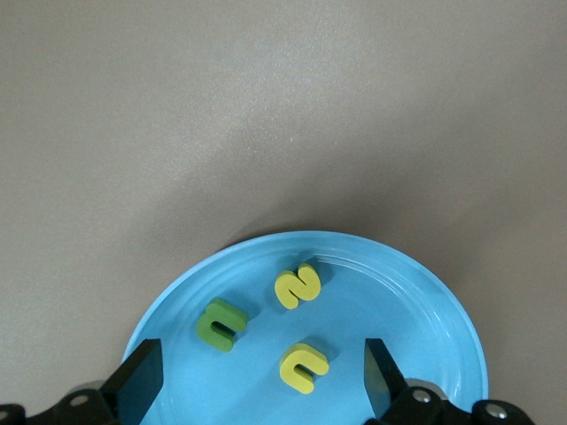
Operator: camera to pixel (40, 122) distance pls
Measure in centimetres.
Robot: approx. 17.8 centimetres
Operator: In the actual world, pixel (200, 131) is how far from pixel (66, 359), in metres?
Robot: approx. 0.154 metres
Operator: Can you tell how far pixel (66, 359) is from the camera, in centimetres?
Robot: approx. 19.9 centimetres
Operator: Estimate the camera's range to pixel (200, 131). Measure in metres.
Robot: approx. 0.182 metres
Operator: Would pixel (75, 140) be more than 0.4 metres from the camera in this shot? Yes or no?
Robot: no
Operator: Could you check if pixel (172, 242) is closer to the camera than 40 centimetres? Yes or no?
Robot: yes
